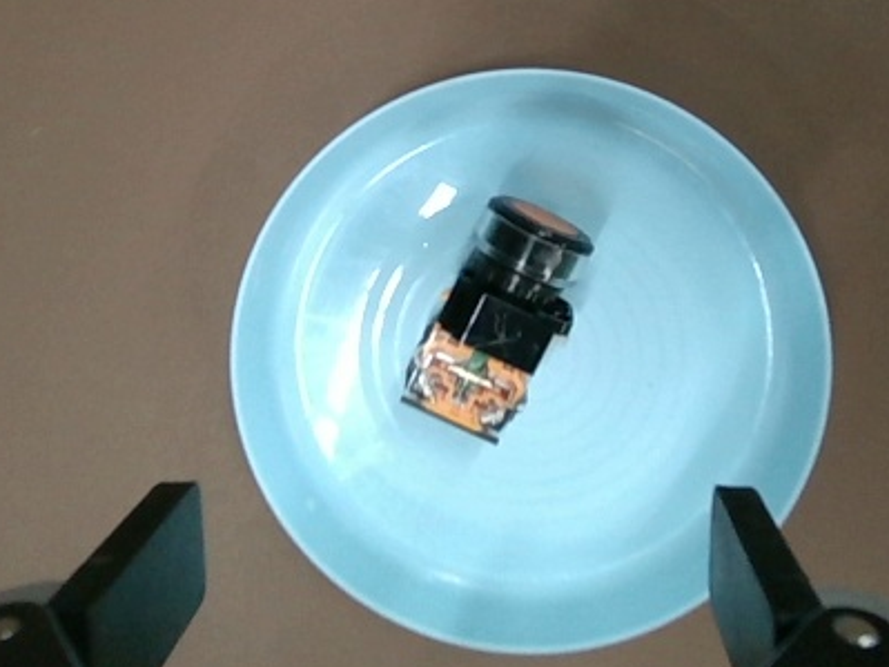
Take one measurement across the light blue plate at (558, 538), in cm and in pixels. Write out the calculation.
Real span ≈ 18.5 cm
Edge pixels: (322, 570), (734, 147)
Span in the image = √((734 - 322)² + (570 - 147)²) = 590 px
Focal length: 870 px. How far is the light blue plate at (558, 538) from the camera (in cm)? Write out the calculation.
Distance from the camera = focal length · real span / span in the image = 870 · 18.5 / 590 = 27.3 cm
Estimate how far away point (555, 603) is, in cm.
28.0
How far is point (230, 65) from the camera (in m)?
0.275
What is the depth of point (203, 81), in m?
0.275
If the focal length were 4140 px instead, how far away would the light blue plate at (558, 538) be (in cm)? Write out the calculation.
Distance from the camera = focal length · real span / span in the image = 4140 · 18.5 / 590 = 129.8 cm
